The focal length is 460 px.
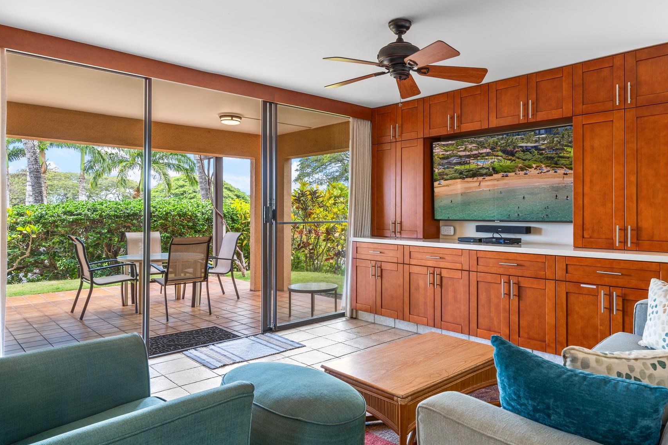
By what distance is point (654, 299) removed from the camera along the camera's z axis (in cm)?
235

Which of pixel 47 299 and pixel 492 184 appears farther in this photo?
pixel 492 184

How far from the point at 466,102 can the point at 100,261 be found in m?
3.63

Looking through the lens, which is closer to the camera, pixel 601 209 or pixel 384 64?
pixel 384 64

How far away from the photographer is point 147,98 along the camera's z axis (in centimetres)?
400

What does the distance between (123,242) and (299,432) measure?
2780mm

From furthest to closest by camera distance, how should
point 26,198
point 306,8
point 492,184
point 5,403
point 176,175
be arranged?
1. point 176,175
2. point 492,184
3. point 26,198
4. point 306,8
5. point 5,403

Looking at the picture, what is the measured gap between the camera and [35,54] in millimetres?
3447

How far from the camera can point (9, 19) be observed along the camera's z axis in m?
3.18

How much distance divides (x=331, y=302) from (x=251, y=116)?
2449 mm

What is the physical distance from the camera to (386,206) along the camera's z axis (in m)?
5.45

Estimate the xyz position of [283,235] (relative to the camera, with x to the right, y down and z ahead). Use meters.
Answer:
(-0.53, 0.14, 4.97)

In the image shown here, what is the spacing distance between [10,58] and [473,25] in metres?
3.24

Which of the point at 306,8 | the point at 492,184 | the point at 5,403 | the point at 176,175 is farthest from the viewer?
the point at 176,175

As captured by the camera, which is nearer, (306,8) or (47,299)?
(306,8)

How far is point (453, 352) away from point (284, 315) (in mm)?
2648

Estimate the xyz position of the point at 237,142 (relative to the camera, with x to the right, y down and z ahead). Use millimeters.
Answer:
(-1339, -1123, 6575)

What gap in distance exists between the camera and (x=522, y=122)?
4.13 meters

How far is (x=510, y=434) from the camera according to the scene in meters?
1.11

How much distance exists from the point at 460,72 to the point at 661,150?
1.71m

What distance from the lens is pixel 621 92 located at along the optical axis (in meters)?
3.46

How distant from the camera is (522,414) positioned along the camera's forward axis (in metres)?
1.18

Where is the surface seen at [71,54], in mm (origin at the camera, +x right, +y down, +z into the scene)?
(-1924, -1240, 3549)
